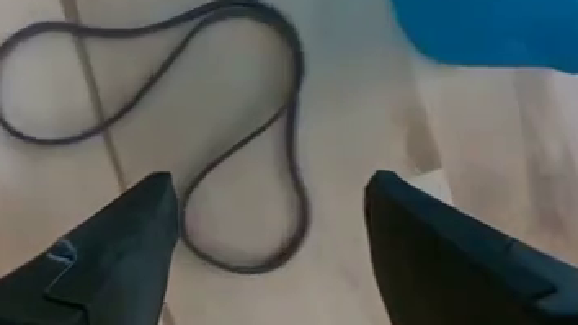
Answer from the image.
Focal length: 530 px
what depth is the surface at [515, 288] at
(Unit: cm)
6.8cm
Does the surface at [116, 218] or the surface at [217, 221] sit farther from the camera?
the surface at [217, 221]
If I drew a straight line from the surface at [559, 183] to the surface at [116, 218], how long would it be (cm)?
14.1cm
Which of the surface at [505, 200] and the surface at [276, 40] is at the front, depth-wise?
the surface at [276, 40]
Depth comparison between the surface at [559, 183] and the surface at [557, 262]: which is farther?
the surface at [559, 183]
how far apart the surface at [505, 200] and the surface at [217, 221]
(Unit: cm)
8.6cm
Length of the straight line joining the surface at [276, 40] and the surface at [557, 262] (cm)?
8.9cm
